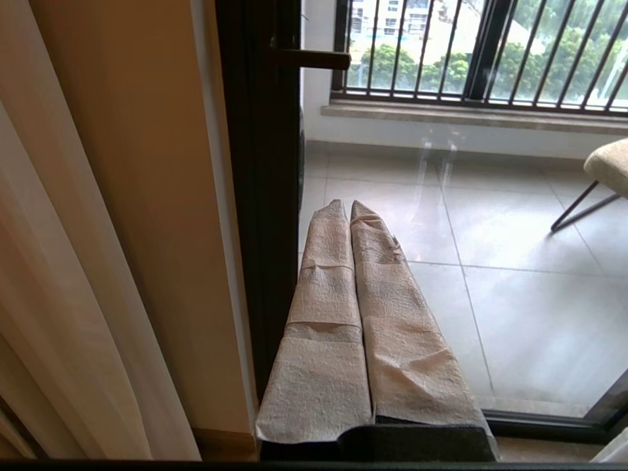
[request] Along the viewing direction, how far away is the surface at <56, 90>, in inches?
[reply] 18.9
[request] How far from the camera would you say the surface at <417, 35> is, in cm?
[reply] 190.7
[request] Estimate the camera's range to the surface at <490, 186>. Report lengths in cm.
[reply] 196.7
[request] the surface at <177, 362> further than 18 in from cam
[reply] yes
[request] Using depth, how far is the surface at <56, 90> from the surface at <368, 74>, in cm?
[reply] 175.8
